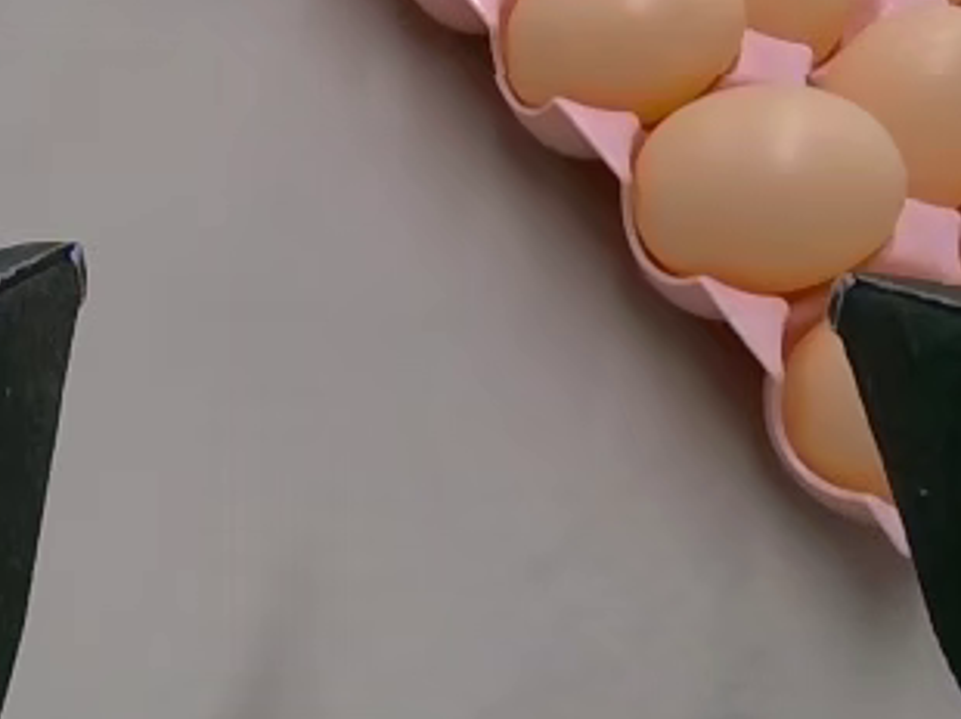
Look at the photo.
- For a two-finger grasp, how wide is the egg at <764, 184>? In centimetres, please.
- 5.0 centimetres
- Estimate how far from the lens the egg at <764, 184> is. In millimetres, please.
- 217 millimetres
